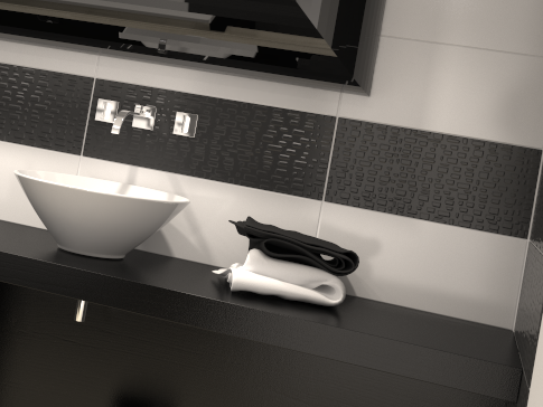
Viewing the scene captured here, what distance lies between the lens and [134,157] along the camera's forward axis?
339cm

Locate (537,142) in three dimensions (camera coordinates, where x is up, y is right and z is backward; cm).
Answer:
(19, 81, -313)

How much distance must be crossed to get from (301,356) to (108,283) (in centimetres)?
70

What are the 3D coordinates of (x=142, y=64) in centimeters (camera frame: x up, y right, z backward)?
(48, -44, -337)

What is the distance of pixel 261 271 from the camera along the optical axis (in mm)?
2868

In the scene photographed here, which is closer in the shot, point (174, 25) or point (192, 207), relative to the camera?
point (174, 25)

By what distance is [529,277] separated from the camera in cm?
286

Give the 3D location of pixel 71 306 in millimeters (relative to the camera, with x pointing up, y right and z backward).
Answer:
(-340, -657, -3245)

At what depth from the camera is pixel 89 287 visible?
8.95 feet

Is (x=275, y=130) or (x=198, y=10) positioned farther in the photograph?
(x=275, y=130)

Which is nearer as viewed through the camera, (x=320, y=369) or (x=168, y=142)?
(x=320, y=369)

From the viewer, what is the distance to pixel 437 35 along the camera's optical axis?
3.18m

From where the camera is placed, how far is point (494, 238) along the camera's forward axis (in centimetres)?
316

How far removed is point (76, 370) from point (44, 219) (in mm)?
568

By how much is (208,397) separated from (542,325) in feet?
4.12

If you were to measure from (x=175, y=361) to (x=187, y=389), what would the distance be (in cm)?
9

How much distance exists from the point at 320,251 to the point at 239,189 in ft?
1.75

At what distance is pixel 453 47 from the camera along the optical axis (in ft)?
10.4

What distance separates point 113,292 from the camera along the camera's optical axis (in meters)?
2.72

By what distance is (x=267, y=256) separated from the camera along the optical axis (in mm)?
2889

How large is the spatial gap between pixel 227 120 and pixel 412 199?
0.65 metres
